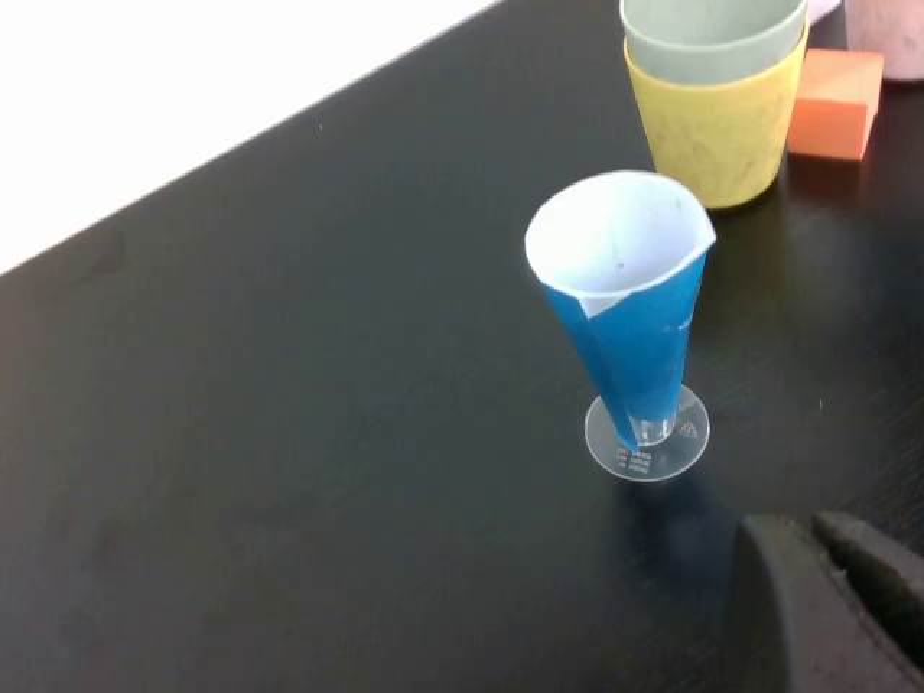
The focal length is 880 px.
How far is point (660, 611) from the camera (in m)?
0.337
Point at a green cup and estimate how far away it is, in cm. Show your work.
Position in the image: (698, 57)
Opposite edges: (628, 42), (797, 42)
Size in the image = 797 - 628 = 169 px
True size ≈ 7.0 cm
Depth = focal length * true size / size in the image = 880 * 7.0 / 169 = 36.4 cm
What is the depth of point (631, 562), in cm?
35.2
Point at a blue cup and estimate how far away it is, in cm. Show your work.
Position in the image: (617, 246)
Opposite edges: (570, 337), (703, 269)
Size in the image = sqrt((703 - 570)^2 + (337 - 269)^2) = 149 px
True size ≈ 5.1 cm
Depth = focal length * true size / size in the image = 880 * 5.1 / 149 = 30.1 cm
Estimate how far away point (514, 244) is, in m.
0.478
